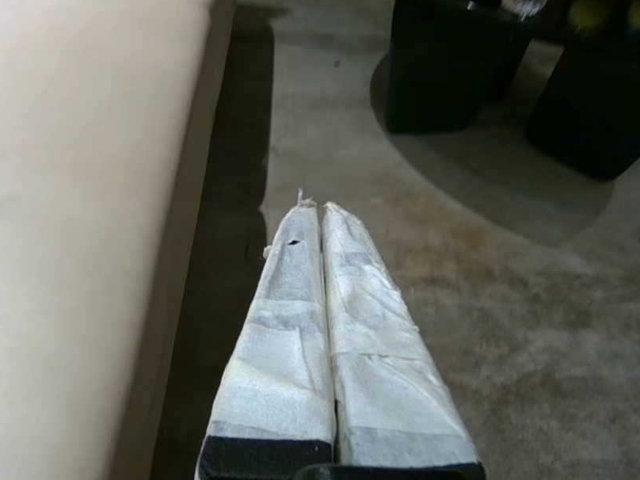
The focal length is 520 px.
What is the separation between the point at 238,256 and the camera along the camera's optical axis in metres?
0.984

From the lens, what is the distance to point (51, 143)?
47.3cm

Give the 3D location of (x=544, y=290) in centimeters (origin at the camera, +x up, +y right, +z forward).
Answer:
(-9.8, 42.9, 103.8)

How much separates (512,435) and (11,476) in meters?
0.733

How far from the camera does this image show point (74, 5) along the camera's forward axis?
700mm

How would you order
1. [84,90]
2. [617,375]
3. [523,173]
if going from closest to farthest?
[84,90] → [617,375] → [523,173]

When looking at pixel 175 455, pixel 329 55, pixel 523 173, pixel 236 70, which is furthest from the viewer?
pixel 329 55

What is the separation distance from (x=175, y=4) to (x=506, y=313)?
2.536ft

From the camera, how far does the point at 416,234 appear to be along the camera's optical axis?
3.590ft

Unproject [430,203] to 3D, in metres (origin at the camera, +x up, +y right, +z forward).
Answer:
(0.079, 0.240, 1.169)

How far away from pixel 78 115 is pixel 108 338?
0.269 meters

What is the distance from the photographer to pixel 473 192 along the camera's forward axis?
4.003 feet

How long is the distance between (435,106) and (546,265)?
459 mm

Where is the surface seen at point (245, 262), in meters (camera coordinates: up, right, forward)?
(-0.044, -0.145, 0.977)

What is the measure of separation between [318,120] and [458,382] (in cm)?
75.7

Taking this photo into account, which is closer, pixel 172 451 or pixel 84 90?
pixel 84 90

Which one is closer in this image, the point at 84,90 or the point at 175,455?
the point at 84,90

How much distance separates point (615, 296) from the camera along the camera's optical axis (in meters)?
1.052

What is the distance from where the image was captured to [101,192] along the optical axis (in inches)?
17.55

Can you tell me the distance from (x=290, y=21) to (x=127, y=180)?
1.423 metres

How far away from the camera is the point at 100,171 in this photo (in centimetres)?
46.4

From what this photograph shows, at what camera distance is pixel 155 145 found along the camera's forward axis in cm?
51.0

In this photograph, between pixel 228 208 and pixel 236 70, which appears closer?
pixel 228 208
